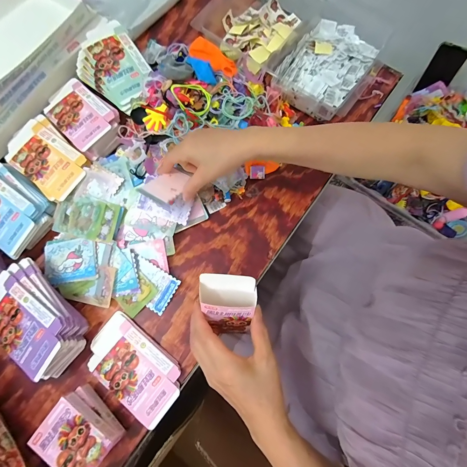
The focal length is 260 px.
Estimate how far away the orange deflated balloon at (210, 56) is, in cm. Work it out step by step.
Edge pixels: (191, 43), (237, 71)
Real size ≈ 9.3 cm
Size in the image = sqrt((237 - 191)^2 + (71 - 43)^2) = 54 px
Depth = focal length * real size / size in the image = 260 * 9.3 / 54 = 44.8 cm
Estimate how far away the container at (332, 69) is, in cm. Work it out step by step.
Edge pixels: (354, 27), (289, 103)
Real size ≈ 18.6 cm
Size in the image = sqrt((354 - 289)^2 + (103 - 27)^2) = 100 px
Depth = focal length * real size / size in the image = 260 * 18.6 / 100 = 48.4 cm
